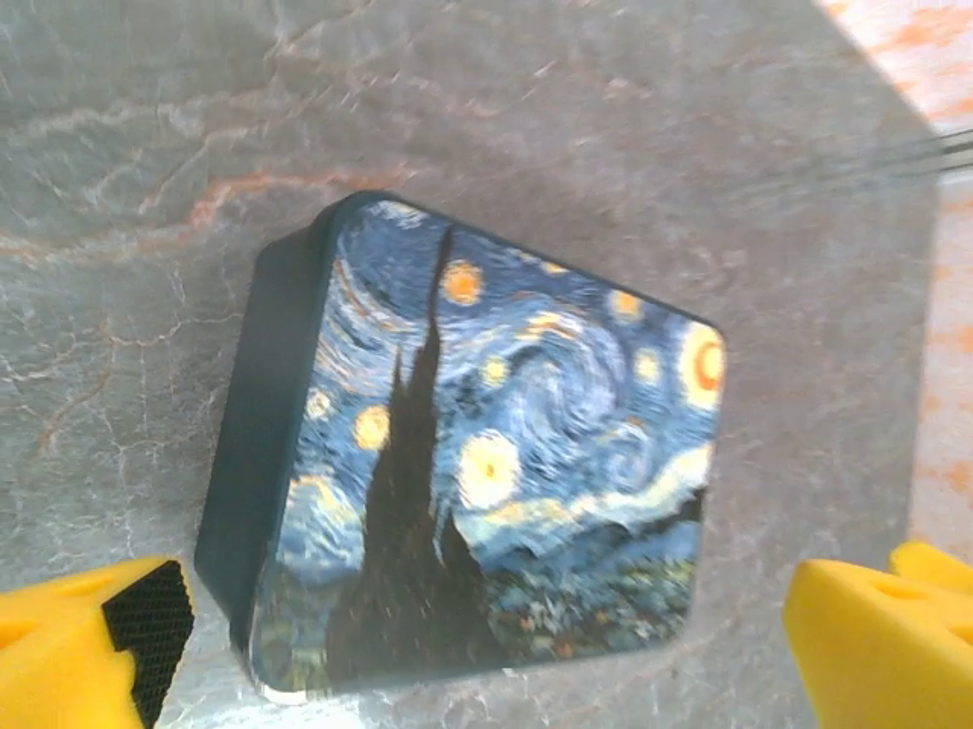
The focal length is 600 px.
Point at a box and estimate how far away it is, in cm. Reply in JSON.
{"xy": [500, 456], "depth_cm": 17.8}
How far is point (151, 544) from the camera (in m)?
0.191
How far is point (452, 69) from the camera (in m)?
0.252
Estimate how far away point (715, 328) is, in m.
0.239
